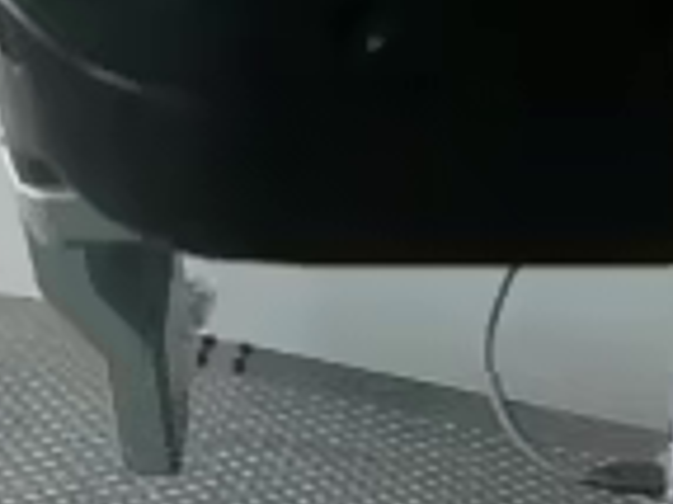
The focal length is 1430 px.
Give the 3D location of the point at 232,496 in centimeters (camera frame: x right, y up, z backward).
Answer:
(-6.5, -15.4, -89.2)

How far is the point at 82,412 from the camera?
3.133 feet

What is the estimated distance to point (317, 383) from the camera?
1058mm

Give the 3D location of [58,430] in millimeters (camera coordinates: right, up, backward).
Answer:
(-182, -117, -927)

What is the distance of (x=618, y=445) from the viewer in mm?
1054

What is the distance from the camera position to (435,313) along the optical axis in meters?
1.460

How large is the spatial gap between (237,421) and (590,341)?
0.573 metres

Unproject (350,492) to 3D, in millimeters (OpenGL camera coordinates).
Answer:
(9, -156, -922)

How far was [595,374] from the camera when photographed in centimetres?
146.4

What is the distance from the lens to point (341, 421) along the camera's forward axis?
1.012 m

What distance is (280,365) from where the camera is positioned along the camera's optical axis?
107.5 cm

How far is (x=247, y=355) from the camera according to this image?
1082mm

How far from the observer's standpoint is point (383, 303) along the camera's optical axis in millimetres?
1462
